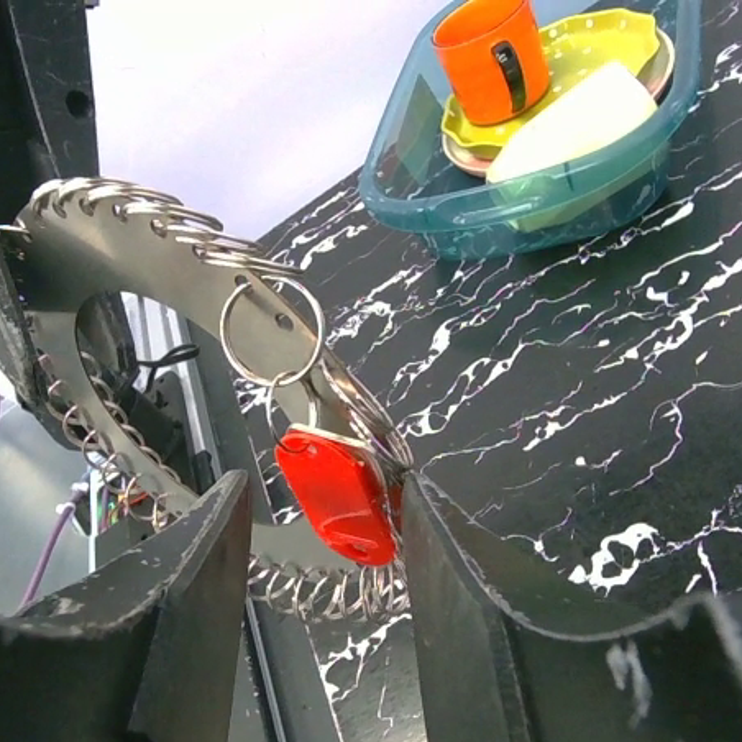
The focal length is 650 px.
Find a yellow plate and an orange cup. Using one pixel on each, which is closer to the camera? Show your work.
Yellow plate: at (581, 41), depth ~ 60.3 cm
Orange cup: at (486, 41), depth ~ 53.0 cm
Depths: 53.0 < 60.3
Closer: orange cup
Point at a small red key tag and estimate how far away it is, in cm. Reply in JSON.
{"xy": [330, 475], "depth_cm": 13.9}
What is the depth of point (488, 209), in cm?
44.2
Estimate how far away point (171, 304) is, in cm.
14.4
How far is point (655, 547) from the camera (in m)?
0.33
